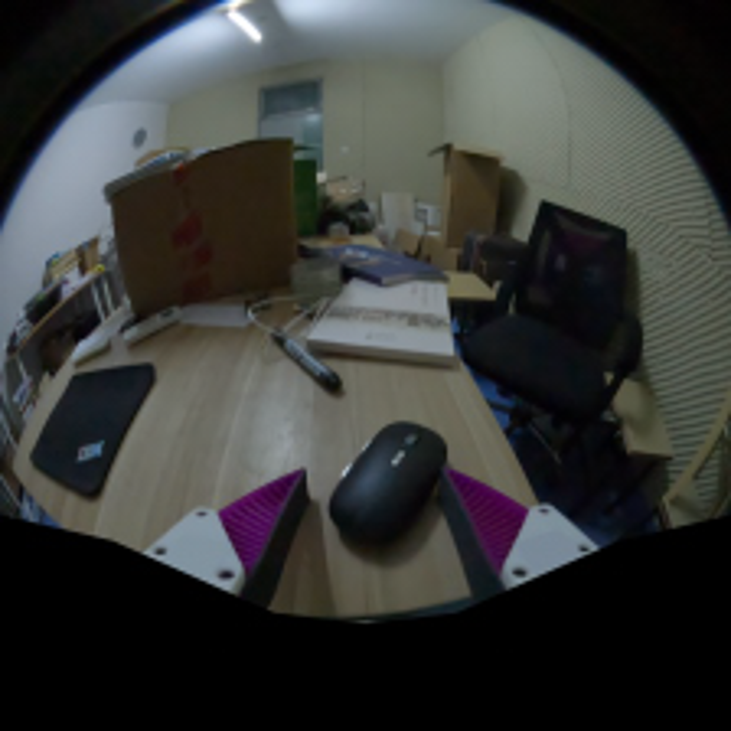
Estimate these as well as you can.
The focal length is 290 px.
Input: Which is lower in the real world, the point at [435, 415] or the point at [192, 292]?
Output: The point at [435, 415]
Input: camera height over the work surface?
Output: 0.188 m
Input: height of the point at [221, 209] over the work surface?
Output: 0.179 m
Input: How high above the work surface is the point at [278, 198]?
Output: 0.181 m
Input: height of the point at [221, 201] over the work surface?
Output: 0.196 m
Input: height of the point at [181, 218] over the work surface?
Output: 0.184 m
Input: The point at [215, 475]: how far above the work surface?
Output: 0.000 m
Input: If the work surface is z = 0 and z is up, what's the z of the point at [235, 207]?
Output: 0.179 m
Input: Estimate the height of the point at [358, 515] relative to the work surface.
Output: 0.033 m
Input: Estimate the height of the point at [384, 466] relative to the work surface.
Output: 0.042 m
